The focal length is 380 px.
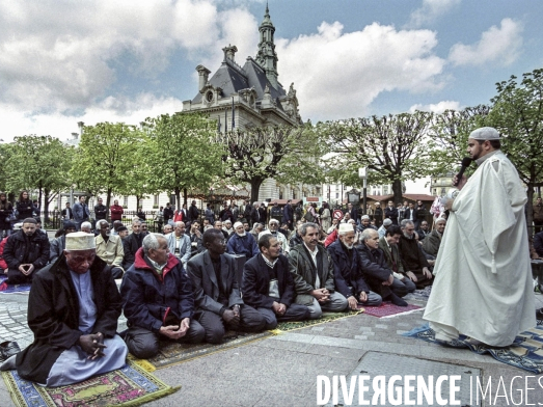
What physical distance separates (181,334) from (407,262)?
5432mm

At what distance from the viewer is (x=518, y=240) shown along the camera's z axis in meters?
3.82

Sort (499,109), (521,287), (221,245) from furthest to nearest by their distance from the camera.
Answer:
(499,109) > (221,245) > (521,287)

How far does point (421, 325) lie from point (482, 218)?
74.2 inches

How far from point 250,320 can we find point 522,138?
614 inches

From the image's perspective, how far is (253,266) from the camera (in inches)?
206

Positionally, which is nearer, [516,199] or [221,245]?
[516,199]

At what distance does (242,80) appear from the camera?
6017cm

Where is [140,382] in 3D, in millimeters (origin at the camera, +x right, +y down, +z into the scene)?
(-1142, 1564, 3306)

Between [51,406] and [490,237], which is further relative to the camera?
[490,237]

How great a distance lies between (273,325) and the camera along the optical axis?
4899mm

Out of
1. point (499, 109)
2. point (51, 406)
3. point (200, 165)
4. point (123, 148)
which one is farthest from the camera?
point (123, 148)

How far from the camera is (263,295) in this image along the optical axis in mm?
5244

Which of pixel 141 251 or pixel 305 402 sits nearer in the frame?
pixel 305 402

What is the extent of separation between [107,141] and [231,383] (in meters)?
32.1

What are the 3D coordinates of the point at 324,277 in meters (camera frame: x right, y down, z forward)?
(0.84, 1.18, 6.00)

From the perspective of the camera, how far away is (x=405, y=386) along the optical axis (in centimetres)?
315

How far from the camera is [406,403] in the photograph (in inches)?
114

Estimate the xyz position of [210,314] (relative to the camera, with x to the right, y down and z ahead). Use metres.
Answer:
(-0.75, 1.35, 4.62)

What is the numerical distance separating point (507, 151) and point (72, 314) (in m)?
16.9

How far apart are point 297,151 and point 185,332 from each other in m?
32.6

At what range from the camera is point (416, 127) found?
29.4 meters

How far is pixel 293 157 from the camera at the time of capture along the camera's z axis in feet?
115
